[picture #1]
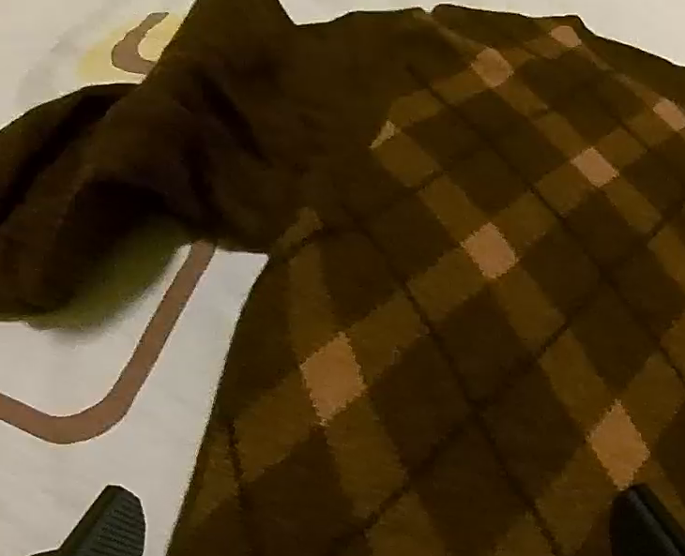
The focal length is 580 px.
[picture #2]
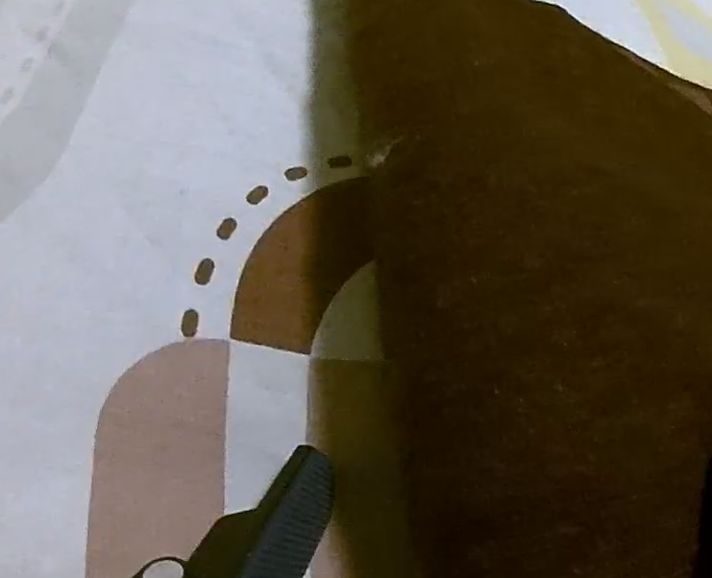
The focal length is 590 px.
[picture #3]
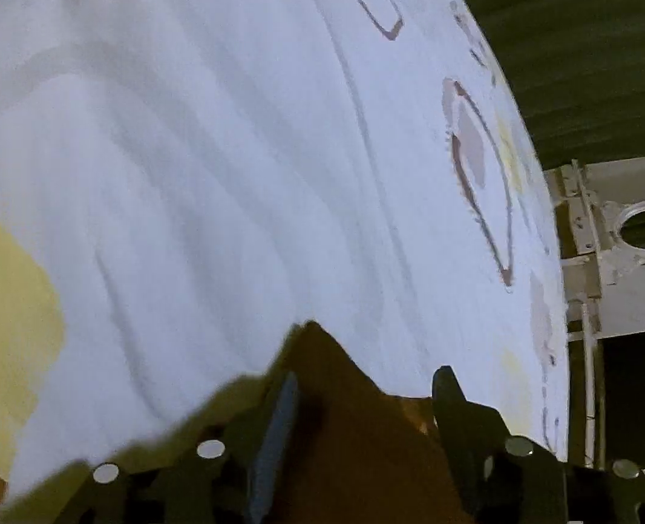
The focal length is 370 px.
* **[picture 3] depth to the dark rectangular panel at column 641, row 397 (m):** 1.256
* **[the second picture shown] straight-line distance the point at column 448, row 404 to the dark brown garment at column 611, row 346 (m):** 0.031
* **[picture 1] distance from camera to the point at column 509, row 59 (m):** 0.240
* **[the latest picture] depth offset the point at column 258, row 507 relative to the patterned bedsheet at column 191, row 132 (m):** -0.047
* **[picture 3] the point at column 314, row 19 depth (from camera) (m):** 0.185
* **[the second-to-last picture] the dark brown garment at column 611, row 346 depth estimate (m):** 0.095
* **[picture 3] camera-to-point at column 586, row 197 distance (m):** 2.063
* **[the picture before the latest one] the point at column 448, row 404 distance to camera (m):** 0.092
